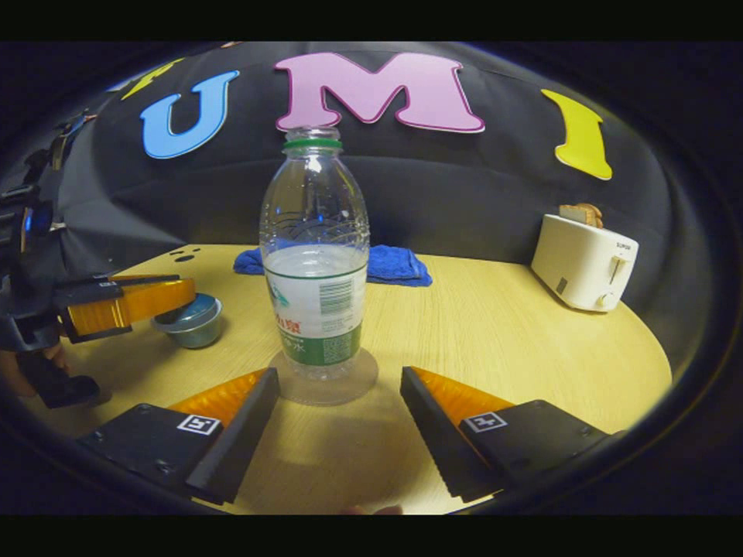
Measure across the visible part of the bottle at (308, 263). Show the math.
Real size ~ 6.4 cm
Edges: (263, 266), (368, 260)
Size in pixels = sqrt((368 - 263)**2 + (266 - 260)**2) = 105 px
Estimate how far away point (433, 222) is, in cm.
46.2
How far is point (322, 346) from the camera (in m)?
0.161
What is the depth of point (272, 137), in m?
0.362
